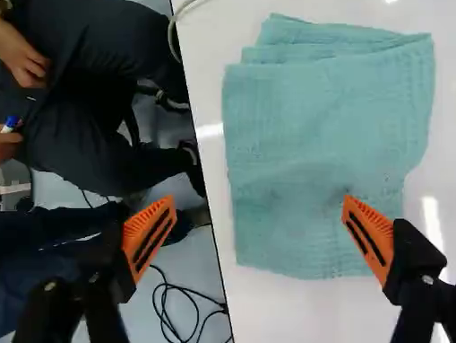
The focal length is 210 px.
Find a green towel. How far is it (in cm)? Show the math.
Location: (327, 103)
Opposite edges: (303, 278), (336, 24)
Apparent span = sqrt((336 - 303)^2 + (278 - 24)^2) = 256 px
Physical span: about 24.7 cm
Distance from the camera = focal length * physical span / apparent span = 210 * 24.7 / 256 = 20.3 cm
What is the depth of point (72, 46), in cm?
44.6
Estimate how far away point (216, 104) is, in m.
0.24
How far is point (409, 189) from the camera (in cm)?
20.3
